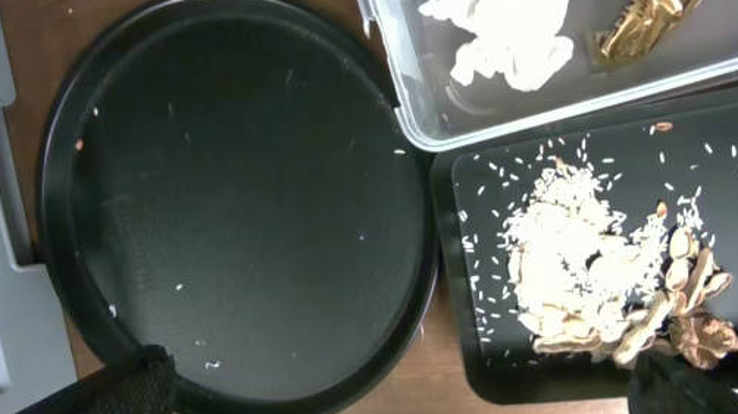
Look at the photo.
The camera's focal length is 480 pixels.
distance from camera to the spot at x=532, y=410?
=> Roughly 365 millimeters.
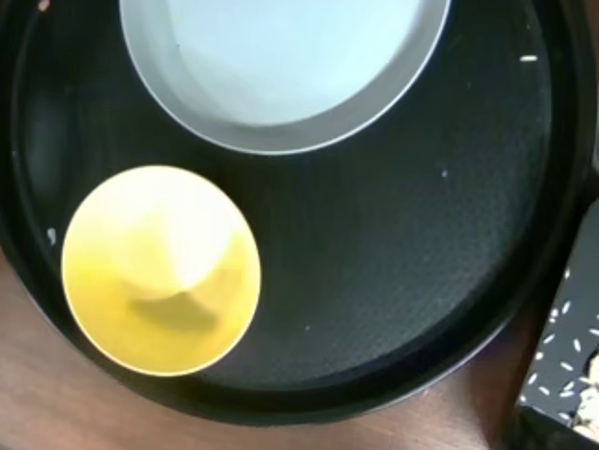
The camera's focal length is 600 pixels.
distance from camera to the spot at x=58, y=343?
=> Roughly 403 millimeters.
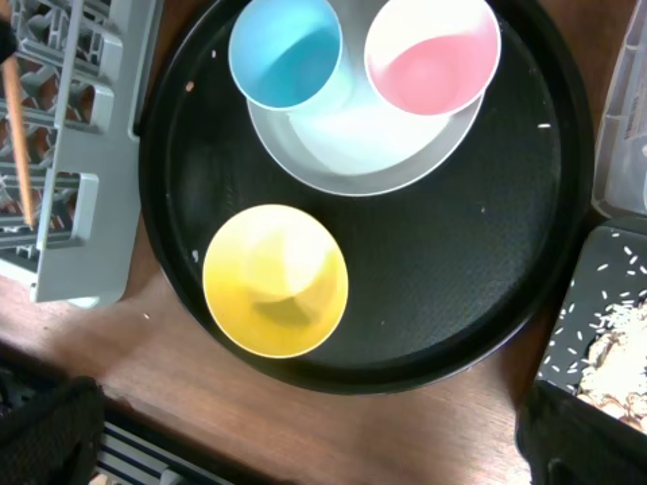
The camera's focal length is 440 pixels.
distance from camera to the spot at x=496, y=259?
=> Roughly 344 millimeters.
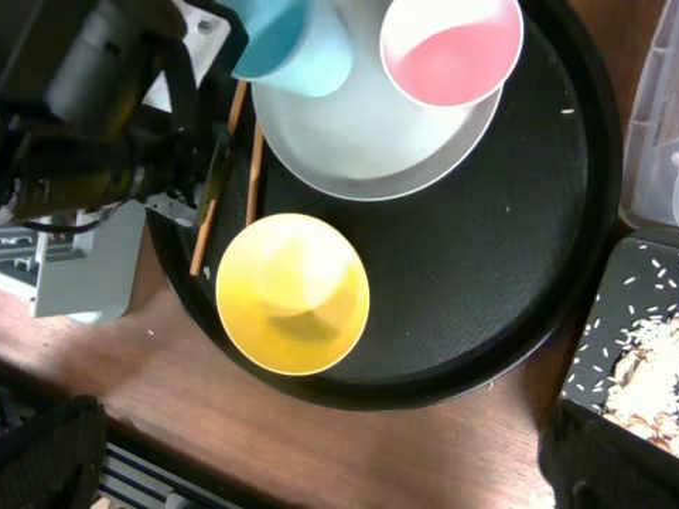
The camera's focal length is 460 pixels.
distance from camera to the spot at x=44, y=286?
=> Roughly 316 millimeters.
